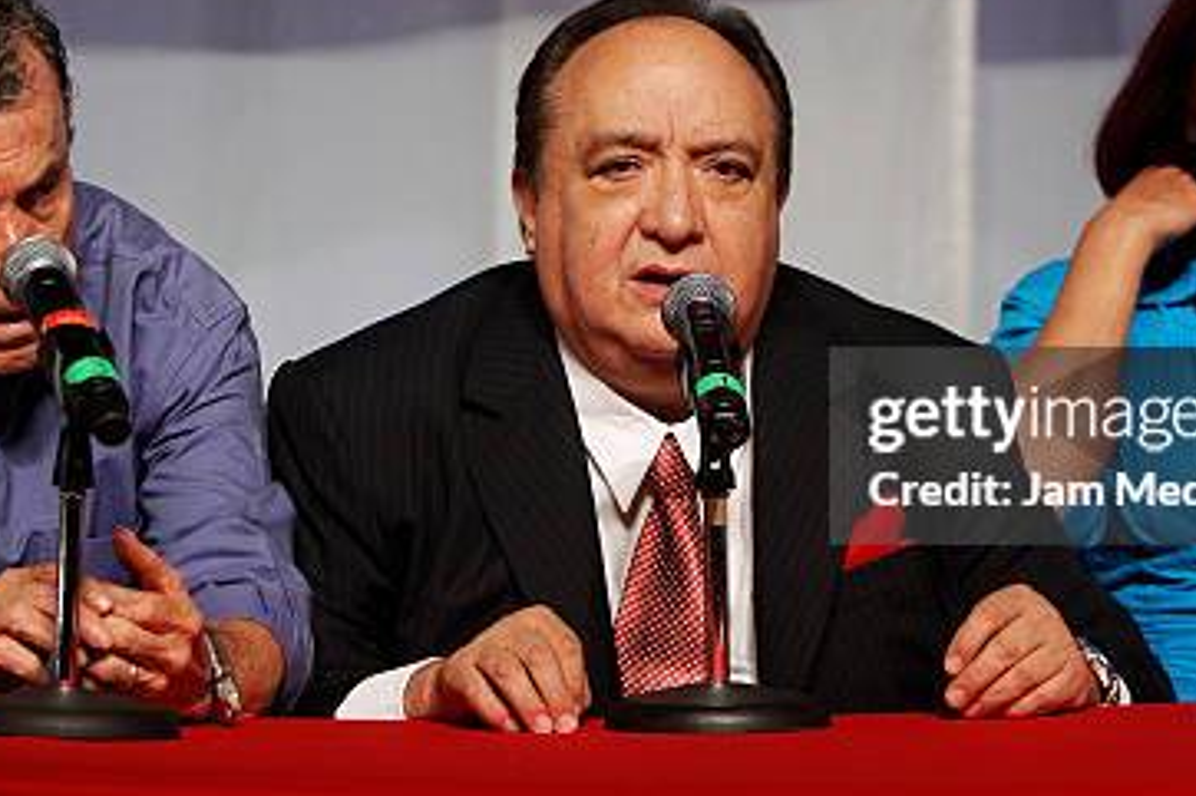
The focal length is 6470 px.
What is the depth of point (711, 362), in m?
5.367
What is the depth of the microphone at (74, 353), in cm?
514.8
